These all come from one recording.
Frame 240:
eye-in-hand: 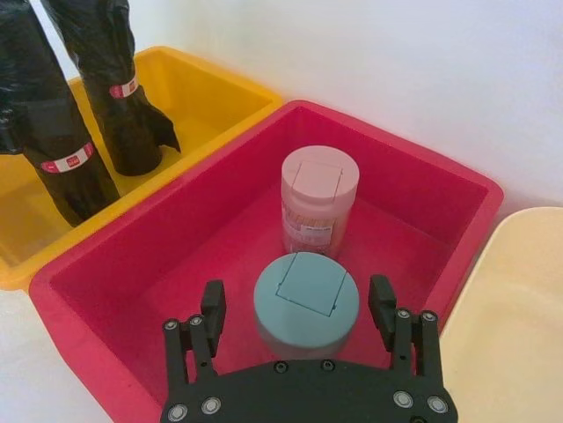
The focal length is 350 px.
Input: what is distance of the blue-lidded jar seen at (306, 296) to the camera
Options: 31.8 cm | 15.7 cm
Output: 15.7 cm
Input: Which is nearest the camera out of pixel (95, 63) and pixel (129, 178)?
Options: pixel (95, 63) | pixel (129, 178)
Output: pixel (95, 63)
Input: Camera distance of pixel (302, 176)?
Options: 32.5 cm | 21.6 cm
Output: 21.6 cm
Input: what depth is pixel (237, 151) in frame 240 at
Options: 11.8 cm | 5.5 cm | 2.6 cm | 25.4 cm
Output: 25.4 cm
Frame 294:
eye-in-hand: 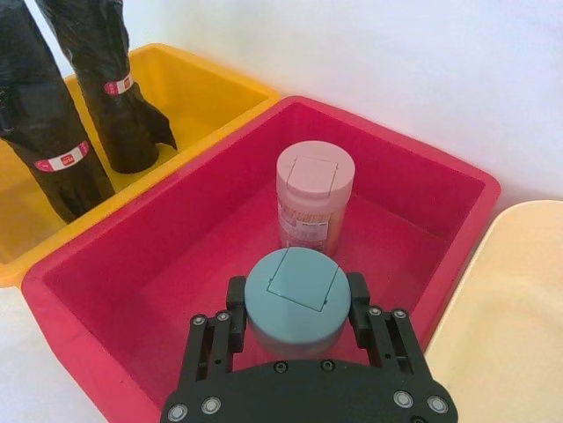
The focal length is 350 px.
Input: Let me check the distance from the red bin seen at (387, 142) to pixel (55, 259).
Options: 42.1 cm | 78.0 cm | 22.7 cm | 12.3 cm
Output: 22.7 cm
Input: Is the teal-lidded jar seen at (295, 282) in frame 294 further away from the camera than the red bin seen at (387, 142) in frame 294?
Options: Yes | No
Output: No
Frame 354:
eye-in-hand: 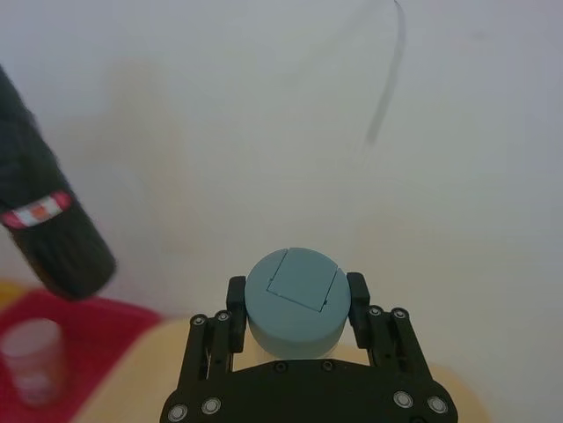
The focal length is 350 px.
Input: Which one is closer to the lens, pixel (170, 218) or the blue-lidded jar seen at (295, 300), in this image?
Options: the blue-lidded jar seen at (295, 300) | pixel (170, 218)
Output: the blue-lidded jar seen at (295, 300)
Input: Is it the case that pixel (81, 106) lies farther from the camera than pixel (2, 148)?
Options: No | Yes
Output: Yes
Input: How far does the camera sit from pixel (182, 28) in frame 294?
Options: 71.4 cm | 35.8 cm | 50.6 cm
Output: 35.8 cm
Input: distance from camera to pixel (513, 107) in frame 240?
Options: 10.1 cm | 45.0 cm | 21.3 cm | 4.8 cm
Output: 21.3 cm
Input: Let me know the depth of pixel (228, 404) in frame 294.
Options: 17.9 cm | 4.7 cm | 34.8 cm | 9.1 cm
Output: 9.1 cm
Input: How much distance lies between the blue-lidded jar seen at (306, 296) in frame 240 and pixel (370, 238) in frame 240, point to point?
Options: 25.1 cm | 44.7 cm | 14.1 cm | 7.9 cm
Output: 14.1 cm
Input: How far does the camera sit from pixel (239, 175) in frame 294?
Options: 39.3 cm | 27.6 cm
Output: 27.6 cm
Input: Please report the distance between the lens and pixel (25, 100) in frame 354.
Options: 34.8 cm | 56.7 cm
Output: 34.8 cm
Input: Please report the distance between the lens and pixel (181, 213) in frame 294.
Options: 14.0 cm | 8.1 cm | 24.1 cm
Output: 24.1 cm
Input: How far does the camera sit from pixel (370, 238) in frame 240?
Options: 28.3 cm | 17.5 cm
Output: 28.3 cm
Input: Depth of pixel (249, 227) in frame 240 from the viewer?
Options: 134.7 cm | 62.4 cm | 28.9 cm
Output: 28.9 cm
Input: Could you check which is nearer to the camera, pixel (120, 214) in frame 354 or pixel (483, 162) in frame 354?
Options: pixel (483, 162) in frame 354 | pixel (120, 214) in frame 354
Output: pixel (483, 162) in frame 354
